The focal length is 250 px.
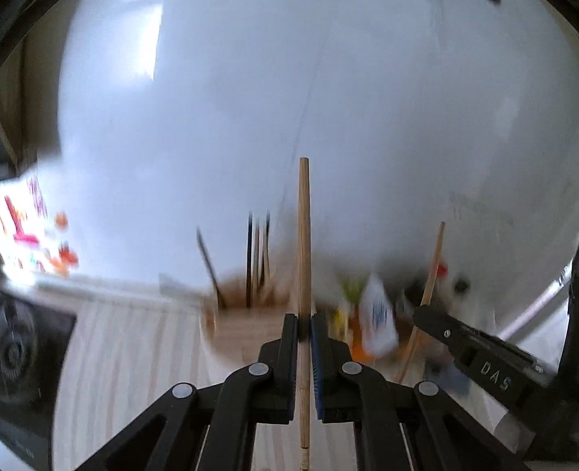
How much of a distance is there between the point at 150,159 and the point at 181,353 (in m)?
0.347

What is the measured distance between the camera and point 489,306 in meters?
0.457

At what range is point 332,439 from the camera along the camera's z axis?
327 millimetres

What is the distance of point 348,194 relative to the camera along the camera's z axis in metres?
0.368

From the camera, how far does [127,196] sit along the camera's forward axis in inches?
12.97

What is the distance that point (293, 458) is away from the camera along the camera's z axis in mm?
292

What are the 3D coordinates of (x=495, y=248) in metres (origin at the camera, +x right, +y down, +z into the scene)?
(0.513, 0.019, 0.461)

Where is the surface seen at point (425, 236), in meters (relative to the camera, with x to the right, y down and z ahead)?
(0.269, -0.002, 0.437)

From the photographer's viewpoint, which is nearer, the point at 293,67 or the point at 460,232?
the point at 293,67

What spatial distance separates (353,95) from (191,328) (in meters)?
0.490

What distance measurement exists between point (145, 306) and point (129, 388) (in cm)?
18.6

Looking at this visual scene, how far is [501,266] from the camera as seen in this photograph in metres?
0.440

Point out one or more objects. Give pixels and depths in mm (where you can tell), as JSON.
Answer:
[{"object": "light wooden chopstick", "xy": [304, 232]}, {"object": "black stove burner", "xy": [10, 353]}, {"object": "blurred wooden holder", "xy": [240, 324], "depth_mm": 284}]

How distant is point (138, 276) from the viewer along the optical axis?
0.444 metres

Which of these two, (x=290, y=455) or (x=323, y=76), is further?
(x=290, y=455)

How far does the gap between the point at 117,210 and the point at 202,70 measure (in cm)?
26.0

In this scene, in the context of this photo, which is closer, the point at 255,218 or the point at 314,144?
the point at 314,144

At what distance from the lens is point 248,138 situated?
0.301m
